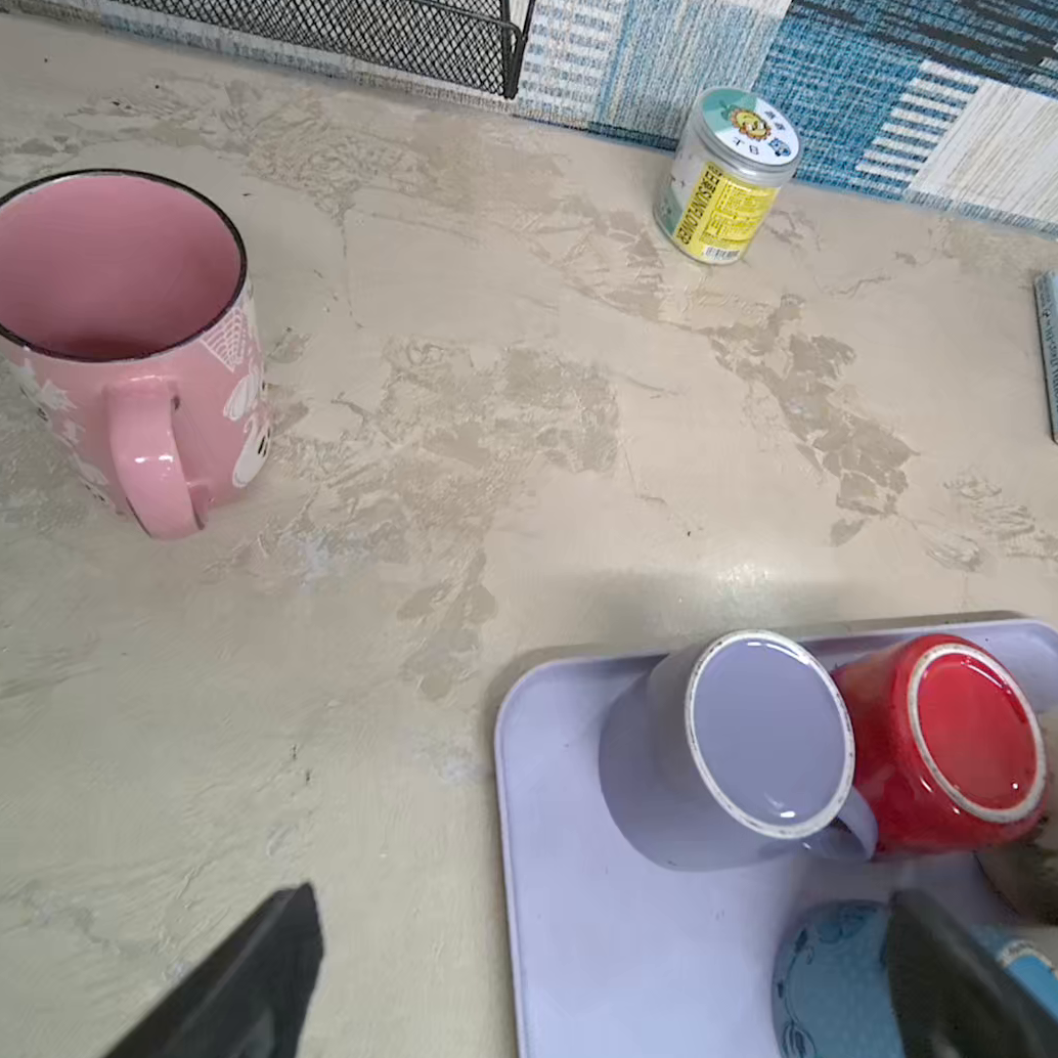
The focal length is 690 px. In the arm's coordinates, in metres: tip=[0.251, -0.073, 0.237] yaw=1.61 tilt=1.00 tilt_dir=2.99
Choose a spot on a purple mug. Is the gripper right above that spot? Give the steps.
Purple mug: pixel (765, 725)
Going straight down, the gripper lands at: (436, 874)
Offset right in the image ~ 0.115 m
Offset up in the image ~ 0.047 m
Image right, in the arm's axes = (cos(yaw), sin(yaw)) = (cos(1.61), sin(1.61)) = (-0.039, 0.999)
Image up, in the arm's axes = (-sin(yaw), cos(yaw)) = (-0.999, -0.039)
Move = offset right * image right + offset up * image up = 0.115 * (-0.039, 0.999) + 0.047 * (-0.999, -0.039) = (-0.051, 0.113) m
Target = tip + move = (0.251, -0.073) + (-0.051, 0.113) = (0.200, 0.040) m
Length of the move = sqrt((-0.051)**2 + 0.113**2) = 0.124 m
Lined up (within 0.02 m)? 0.124 >= 0.02, so no
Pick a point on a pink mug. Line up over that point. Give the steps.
Pink mug: pixel (116, 321)
Going straight down, the gripper lands at: (436, 874)
Offset right in the image ~ -0.164 m
Offset up in the image ~ 0.202 m
Image right, in the arm's axes = (cos(yaw), sin(yaw)) = (cos(1.61), sin(1.61)) = (-0.039, 0.999)
Image up, in the arm's axes = (-sin(yaw), cos(yaw)) = (-0.999, -0.039)
Move = offset right * image right + offset up * image up = -0.164 * (-0.039, 0.999) + 0.202 * (-0.999, -0.039) = (-0.195, -0.172) m
Target = tip + move = (0.251, -0.073) + (-0.195, -0.172) = (0.056, -0.245) m
Length of the move = sqrt((-0.195)**2 + (-0.172)**2) = 0.260 m
Lined up to begin with (within 0.02 m)? 0.260 >= 0.02, so no
